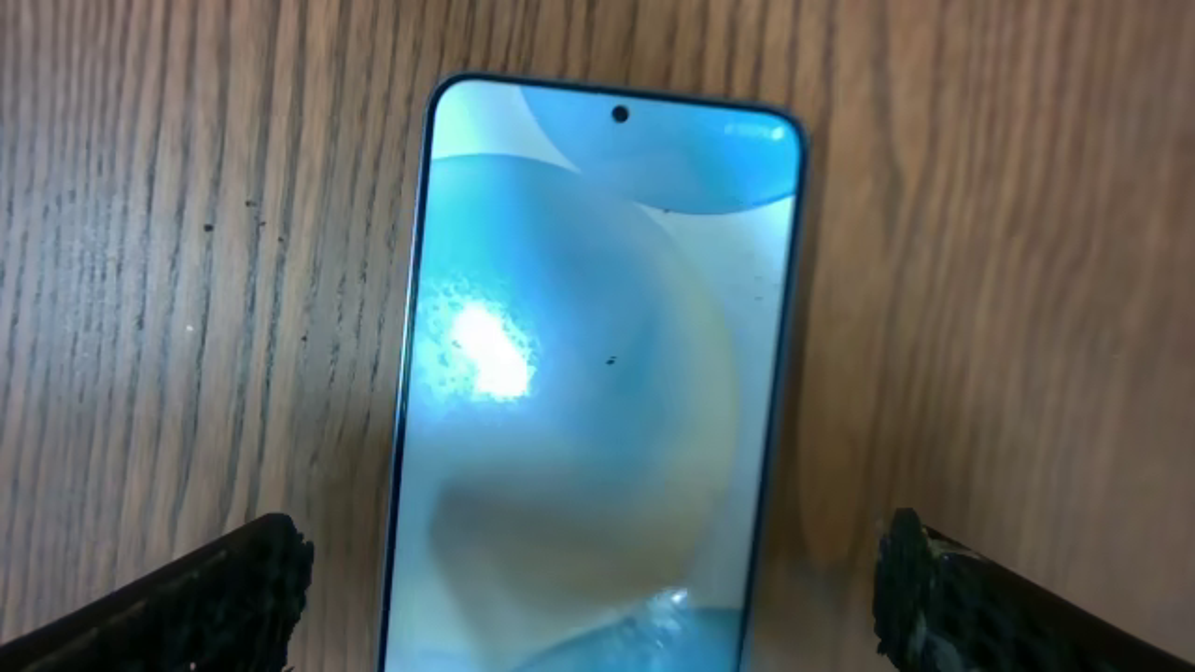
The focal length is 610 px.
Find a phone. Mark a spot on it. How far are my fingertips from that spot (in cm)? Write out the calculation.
Where the fingertips would meet: pixel (593, 551), depth: about 9.5 cm
Phone: pixel (598, 374), depth: about 12.1 cm
Forward = object depth - fingertip depth = 12.1 - 9.5 = 2.6 cm
Right of the fingertips: about 0.1 cm
Down from the fingertips: about -2.6 cm
Total distance = sqrt(forward^2 + right^2 + down^2) = sqrt(2.6^2 + 0.1^2 + (-2.6)^2) = 3.7 cm
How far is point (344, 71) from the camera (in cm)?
12.4
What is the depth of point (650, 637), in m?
0.123
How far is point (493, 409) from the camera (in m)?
0.120
